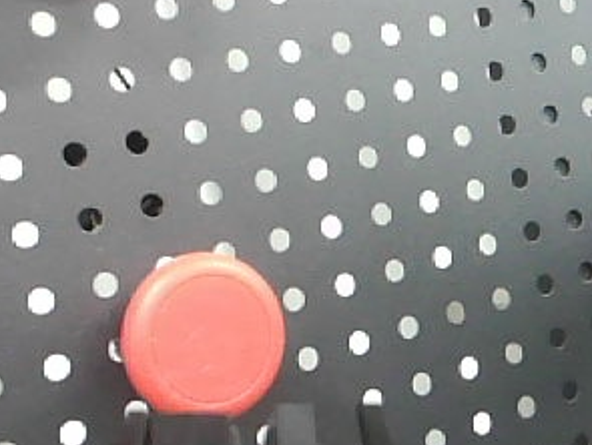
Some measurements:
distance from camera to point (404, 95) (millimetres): 280
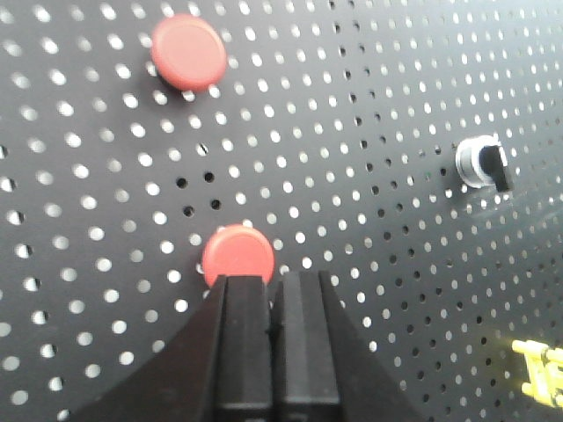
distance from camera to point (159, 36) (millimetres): 220
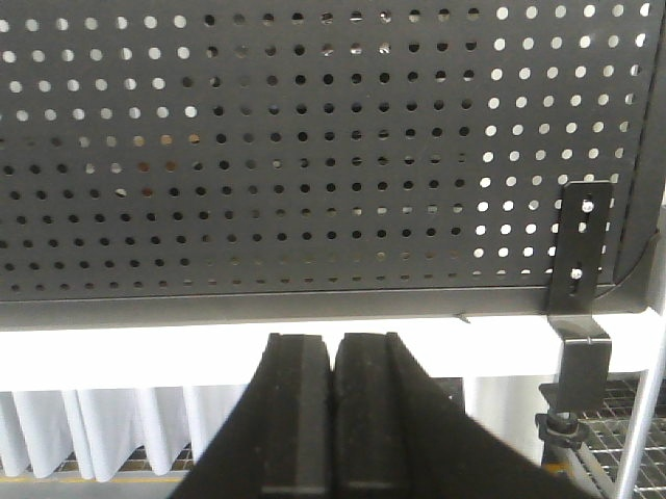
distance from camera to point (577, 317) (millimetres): 344
